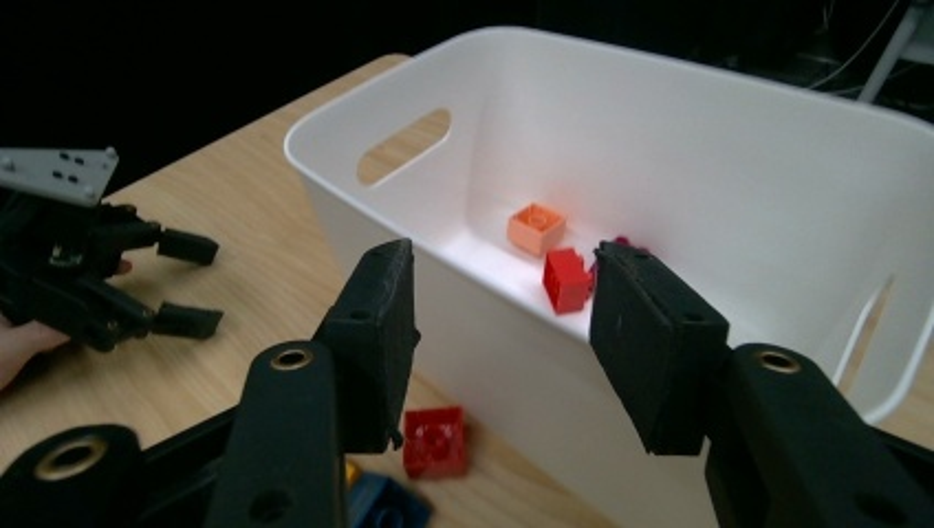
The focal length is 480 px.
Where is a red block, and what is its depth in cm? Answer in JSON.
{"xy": [437, 445], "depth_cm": 25.9}
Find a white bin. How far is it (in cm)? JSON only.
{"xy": [763, 179], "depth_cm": 25.4}
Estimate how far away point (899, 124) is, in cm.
20.4
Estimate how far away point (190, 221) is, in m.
0.440
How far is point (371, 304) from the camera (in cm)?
7.9
